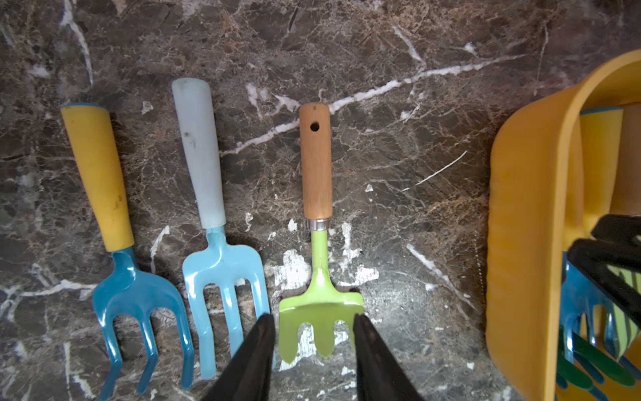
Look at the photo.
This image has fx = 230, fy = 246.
1. How far does the hand have to reach forward to get level with the light blue fork located at (223, 263)? A rough figure will do.
0.08 m
2. Could you work out how far sideways the hand must move to line up with the light blue fork located at (223, 263)? A rough figure will do.
0.07 m to the left
